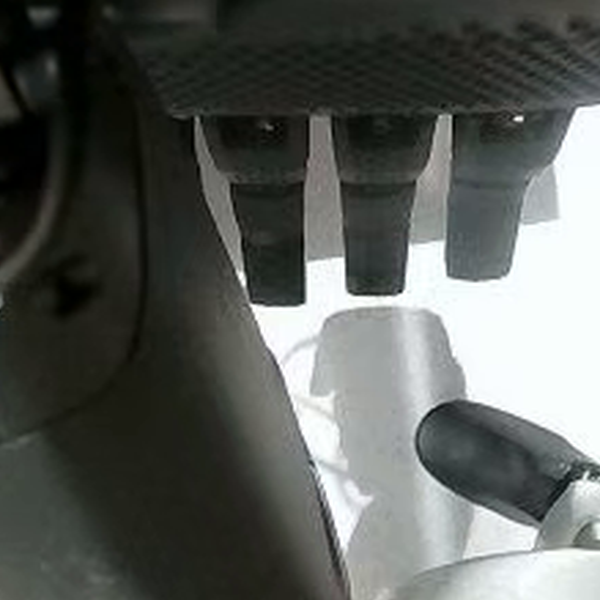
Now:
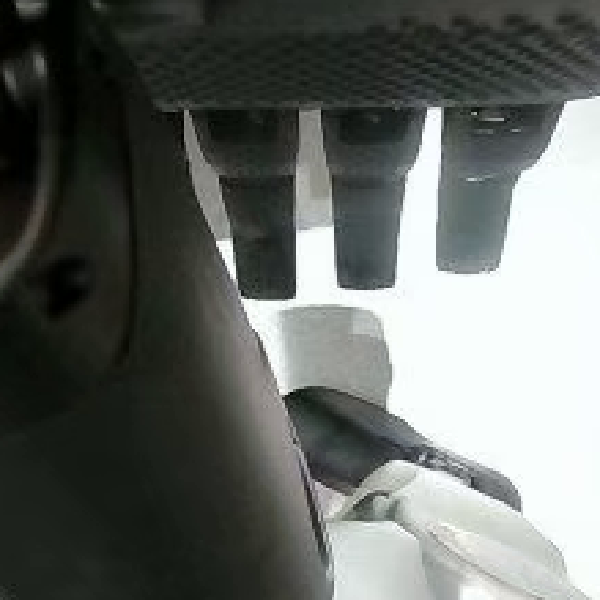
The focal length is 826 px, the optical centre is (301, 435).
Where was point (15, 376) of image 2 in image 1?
on the gripper
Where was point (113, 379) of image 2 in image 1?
on the gripper
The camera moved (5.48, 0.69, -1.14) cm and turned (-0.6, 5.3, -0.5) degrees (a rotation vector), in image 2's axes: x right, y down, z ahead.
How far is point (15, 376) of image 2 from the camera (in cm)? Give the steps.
Match in image 1: it moves with the camera, so can't triangulate
Depth ≈ 5.1 cm
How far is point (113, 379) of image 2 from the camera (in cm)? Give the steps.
Match in image 1: it moves with the camera, so can't triangulate
Depth ≈ 5.5 cm
